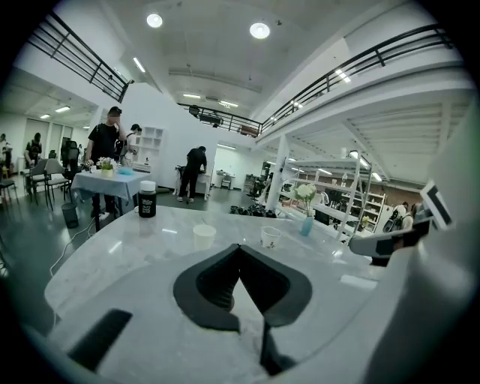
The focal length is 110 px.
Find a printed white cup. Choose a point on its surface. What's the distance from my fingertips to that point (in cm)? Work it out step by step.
Where the fingertips would meet: pixel (247, 241), depth ≈ 11.0 cm
Printed white cup: pixel (271, 237), depth ≈ 37.1 cm
Forward = object depth - fingertip depth = 37.1 - 11.0 = 26.1 cm
Right of the fingertips ≈ 10.1 cm
Down from the fingertips ≈ 11.4 cm
Total distance = sqrt(forward^2 + right^2 + down^2) = sqrt(26.1^2 + 10.1^2 + 11.4^2) = 30.2 cm
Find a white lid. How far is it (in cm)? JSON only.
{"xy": [148, 186], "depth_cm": 41.8}
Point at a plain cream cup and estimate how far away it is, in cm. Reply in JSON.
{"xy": [203, 236], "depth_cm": 31.3}
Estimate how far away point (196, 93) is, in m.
4.780
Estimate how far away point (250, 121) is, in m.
5.015
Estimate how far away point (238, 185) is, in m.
6.042
